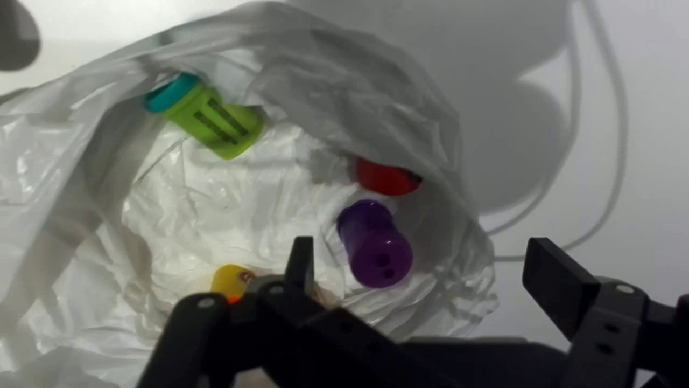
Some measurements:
**Question:** Report the depth value at the purple pot @ x=377, y=248.
**Answer:** About 271mm from the camera.

**Question:** Can you tell how far the spot at pixel x=672, y=219 is from the camera?
**Answer:** Roughly 393mm.

**Question:** Which is the more distant of the spot at pixel x=241, y=67 and the teal-lidded green pot @ x=218, y=122?
**Answer:** The teal-lidded green pot @ x=218, y=122, it's more distant.

**Question:** What is the depth value of the spot at pixel x=54, y=266?
**Answer:** 247mm from the camera.

**Question:** Tell me the distance from the camera to the spot at pixel x=550, y=350.
**Answer:** The camera is 94mm from the spot at pixel x=550, y=350.

**Question:** I'd like the distance from the camera to the spot at pixel x=81, y=212.
**Answer:** The camera is 245mm from the spot at pixel x=81, y=212.

**Question:** What's the range from the camera to the spot at pixel x=544, y=348?
**Answer:** Depth: 94mm.

**Question:** Can you tell how far the spot at pixel x=451, y=202 is from the camera?
**Answer:** Approximately 270mm.

